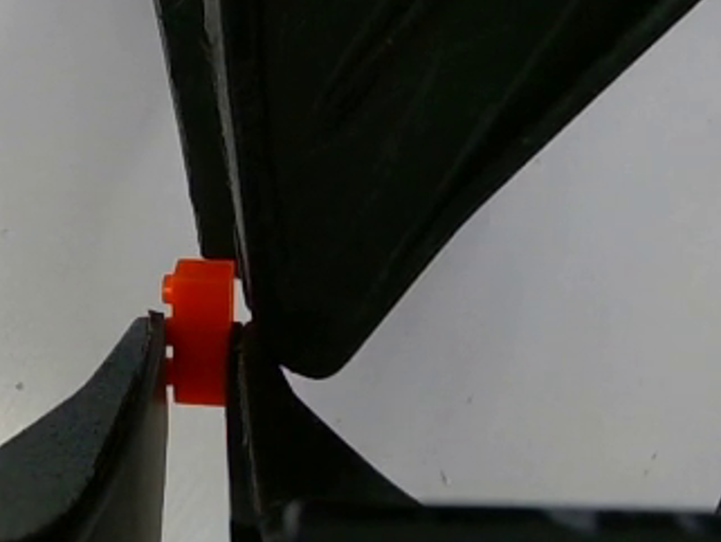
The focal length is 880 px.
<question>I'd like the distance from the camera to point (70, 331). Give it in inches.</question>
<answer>13.9 in</answer>
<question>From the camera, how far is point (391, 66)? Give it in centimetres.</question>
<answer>10.8 cm</answer>
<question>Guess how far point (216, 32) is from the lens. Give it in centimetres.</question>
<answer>10.6 cm</answer>
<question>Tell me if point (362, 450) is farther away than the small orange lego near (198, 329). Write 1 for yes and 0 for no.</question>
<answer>1</answer>
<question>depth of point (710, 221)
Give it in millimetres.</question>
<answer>424 mm</answer>
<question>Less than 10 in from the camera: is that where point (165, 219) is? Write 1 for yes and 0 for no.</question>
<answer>0</answer>
